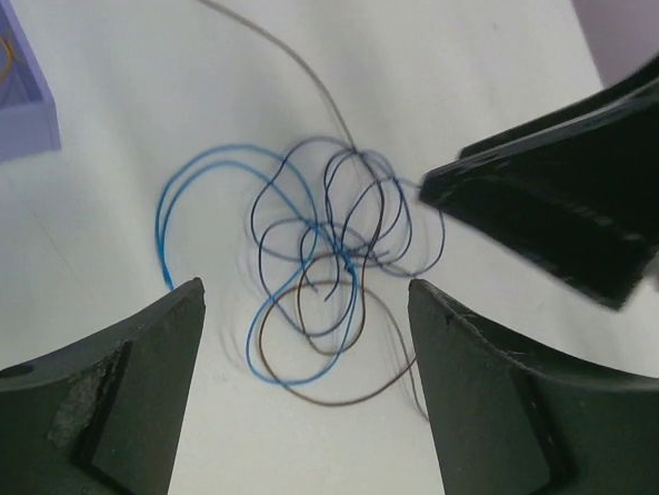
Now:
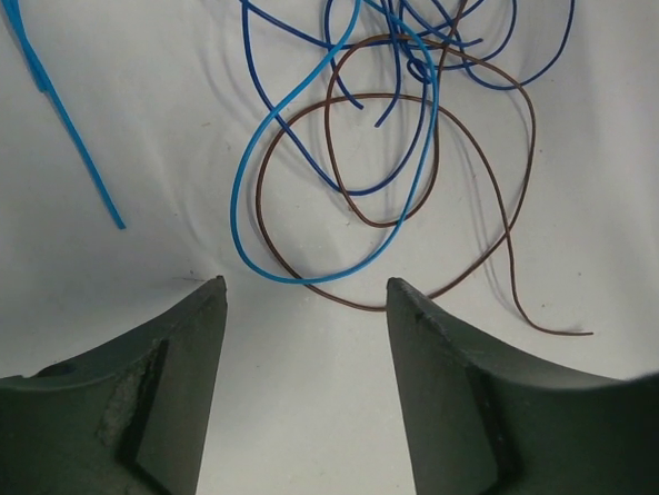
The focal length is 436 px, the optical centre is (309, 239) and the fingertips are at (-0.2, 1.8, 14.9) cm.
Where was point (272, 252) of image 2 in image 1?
[266, 366]
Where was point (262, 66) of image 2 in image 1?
[266, 271]
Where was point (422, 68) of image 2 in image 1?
[352, 267]
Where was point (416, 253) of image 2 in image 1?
[351, 372]
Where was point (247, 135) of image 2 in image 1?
[257, 304]
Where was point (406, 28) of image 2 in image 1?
[344, 247]
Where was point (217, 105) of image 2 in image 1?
[243, 289]
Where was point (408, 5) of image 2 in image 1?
[345, 238]
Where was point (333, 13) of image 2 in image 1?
[305, 243]
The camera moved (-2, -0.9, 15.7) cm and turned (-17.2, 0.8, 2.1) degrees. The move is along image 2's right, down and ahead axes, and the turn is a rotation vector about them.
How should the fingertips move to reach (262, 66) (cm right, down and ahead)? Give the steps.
Same point in image 1: (266, 271)
Lens distortion: small
With the camera's turn undone = (266, 271) rotated by (17.2, -0.8, -2.1) degrees = (258, 140)
Parallax in y = 140 - 66 = 74 px
Pixels from centre = 140 - 239 = -99 px
Depth = (focal length × move down - pixels from centre × move ahead) / parallax = (436 × (-0.9) - (-99) × 15.7) / 74 = (-392.4 - (-1554.3)) / 74 = 1161.9 / 74 = 15.7 cm
Right of the camera = (x - centre x) × depth / focal length = (262 - 309) × 15.7 / 436 = -1.7 cm
Down from the camera = (y - centre y) × depth / focal length = (66 - 239) × 15.7 / 436 = -6.2 cm
Offset = (right, down, depth) - fingertips = (-1.7, -6.2, 15.7) - (-0.2, 1.8, 14.9) = (-1.5, -8.0, 0.8) cm
Between the fingers? no
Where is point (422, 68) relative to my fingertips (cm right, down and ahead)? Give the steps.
Same point in image 1: (352, 267)
Lens distortion: small
With the camera's turn undone = (352, 267) rotated by (17.2, -0.8, -2.1) degrees = (345, 133)
Parallax in x = 345 - 422 = -77 px
Pixels from centre = 345 - 309 = 36 px
Depth = (focal length × move right - pixels from centre × move ahead) / parallax = (436 × (-2) - 36 × 15.7) / (-77) = (-872 - 565.2) / (-77) = -1437.2 / (-77) = 18.7 cm
Right of the camera = (x - centre x) × depth / focal length = (422 - 309) × 18.7 / 436 = 4.8 cm
Down from the camera = (y - centre y) × depth / focal length = (68 - 239) × 18.7 / 436 = -7.3 cm
Offset = (right, down, depth) - fingertips = (4.8, -7.3, 18.7) - (-0.2, 1.8, 14.9) = (5.0, -9.1, 3.8) cm
Between the fingers? no
